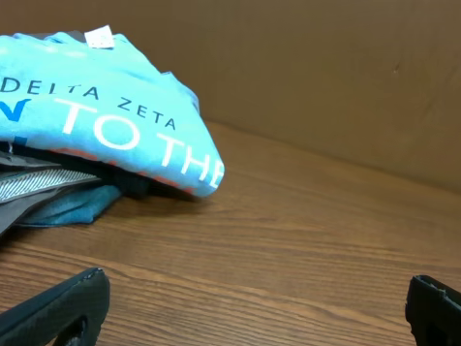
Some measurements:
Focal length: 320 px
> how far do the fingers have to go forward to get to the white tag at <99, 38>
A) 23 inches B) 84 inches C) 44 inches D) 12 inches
D) 12 inches
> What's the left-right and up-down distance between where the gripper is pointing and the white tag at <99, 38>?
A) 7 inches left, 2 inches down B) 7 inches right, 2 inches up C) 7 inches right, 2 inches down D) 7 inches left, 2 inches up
D) 7 inches left, 2 inches up
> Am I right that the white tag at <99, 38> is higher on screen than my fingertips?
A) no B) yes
B) yes
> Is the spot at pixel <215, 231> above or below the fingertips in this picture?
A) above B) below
A) above
